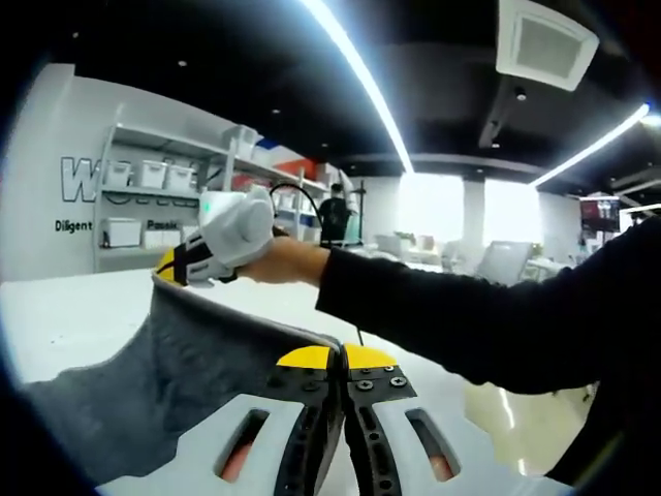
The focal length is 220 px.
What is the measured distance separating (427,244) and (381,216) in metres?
2.359

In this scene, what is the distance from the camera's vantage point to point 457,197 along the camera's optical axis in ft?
16.165

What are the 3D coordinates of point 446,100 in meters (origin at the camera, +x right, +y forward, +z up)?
(1.644, 2.372, 2.146)

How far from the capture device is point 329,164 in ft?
17.213

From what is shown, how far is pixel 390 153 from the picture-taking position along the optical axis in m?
4.542

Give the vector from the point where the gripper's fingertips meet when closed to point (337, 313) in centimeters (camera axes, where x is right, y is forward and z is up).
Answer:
(0.6, 14.1, -3.2)

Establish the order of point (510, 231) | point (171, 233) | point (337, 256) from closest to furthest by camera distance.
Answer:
point (337, 256)
point (171, 233)
point (510, 231)

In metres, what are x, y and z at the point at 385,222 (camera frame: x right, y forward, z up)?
(1.369, 5.746, 0.655)

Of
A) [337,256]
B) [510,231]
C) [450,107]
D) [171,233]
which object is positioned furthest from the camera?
[510,231]

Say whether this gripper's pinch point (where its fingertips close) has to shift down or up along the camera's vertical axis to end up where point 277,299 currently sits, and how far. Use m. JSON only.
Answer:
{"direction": "down", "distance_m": 0.108}

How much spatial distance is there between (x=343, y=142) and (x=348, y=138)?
0.522 feet

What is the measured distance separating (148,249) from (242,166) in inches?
68.45

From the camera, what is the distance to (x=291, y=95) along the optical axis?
2.395 m

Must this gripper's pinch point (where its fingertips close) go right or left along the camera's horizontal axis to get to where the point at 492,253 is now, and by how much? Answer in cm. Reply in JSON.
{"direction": "right", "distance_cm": 82.1}

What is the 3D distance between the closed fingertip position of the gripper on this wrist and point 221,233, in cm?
13.3

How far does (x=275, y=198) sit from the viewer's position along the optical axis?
10.334ft

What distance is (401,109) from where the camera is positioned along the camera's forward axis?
2.870 meters

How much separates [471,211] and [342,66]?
4618 mm

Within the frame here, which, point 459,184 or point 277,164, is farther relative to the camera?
point 459,184

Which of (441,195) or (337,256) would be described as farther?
(441,195)

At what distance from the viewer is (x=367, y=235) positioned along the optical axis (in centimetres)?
590.2

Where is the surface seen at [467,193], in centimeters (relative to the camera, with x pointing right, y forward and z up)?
(343.3, 480.7, 138.0)

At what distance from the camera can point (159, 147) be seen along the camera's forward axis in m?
1.636

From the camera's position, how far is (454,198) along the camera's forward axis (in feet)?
16.241

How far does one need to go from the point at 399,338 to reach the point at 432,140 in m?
4.601

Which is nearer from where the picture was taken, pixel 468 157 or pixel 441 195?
pixel 468 157

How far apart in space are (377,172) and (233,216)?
6.031 metres
